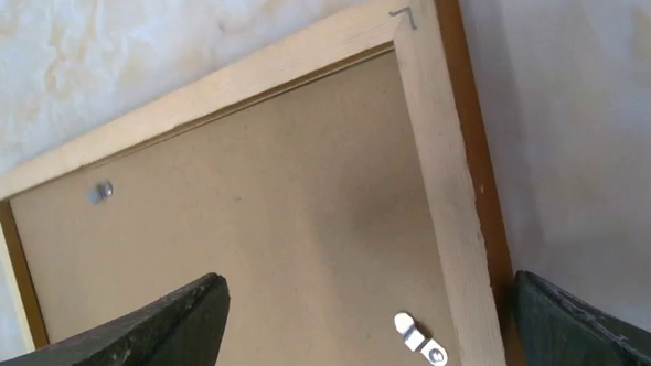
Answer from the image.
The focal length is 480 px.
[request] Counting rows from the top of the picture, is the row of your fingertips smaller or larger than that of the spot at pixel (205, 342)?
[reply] smaller
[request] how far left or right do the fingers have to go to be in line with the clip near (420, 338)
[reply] 1.8 centimetres right
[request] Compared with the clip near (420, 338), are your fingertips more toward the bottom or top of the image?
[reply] top
